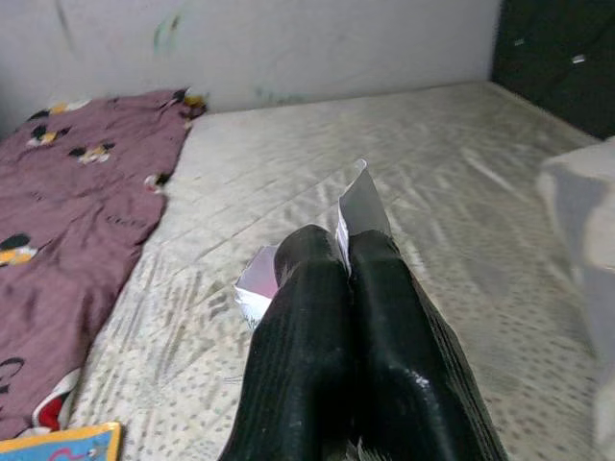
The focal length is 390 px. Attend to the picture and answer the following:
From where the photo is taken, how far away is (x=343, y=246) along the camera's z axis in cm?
8.9

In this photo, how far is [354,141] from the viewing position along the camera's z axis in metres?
1.080

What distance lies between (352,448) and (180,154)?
3.737 feet

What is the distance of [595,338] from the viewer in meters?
0.491

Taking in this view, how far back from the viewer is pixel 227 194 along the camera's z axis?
91.0cm

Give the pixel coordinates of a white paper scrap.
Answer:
(360, 202)

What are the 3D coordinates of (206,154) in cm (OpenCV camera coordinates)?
(-28.2, -20.4, 110.2)

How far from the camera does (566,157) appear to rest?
0.726 m

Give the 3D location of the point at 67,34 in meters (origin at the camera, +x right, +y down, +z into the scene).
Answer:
(-0.748, -0.604, 1.228)

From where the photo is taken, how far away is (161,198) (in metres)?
0.904

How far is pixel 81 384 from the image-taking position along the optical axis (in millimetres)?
536

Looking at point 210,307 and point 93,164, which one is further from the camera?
point 93,164

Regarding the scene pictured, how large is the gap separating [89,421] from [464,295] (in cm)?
54.4

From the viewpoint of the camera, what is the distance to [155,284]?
686 mm

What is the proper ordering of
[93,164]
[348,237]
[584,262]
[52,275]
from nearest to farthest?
1. [348,237]
2. [584,262]
3. [52,275]
4. [93,164]

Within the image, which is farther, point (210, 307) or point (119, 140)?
point (119, 140)

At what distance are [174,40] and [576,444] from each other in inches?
54.51

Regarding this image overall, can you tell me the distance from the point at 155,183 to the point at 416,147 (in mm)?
663
